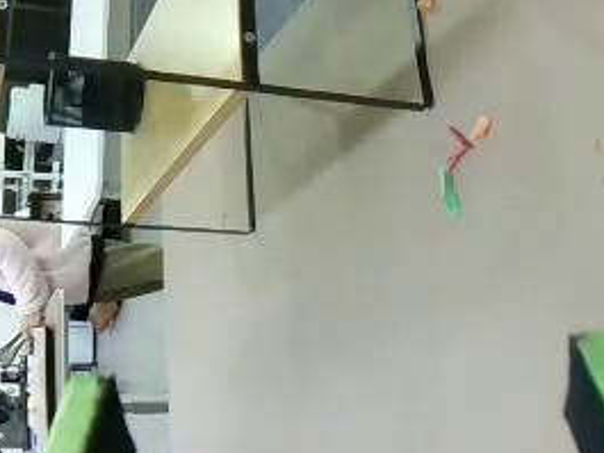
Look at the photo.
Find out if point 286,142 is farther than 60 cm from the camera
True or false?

True

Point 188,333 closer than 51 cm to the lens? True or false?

False

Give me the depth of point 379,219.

About 70.6 cm

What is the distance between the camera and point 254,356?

About 96.6 cm

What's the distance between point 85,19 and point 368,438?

About 200.9 cm

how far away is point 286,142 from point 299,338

About 21.5 cm

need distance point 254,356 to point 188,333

About 26.9 cm

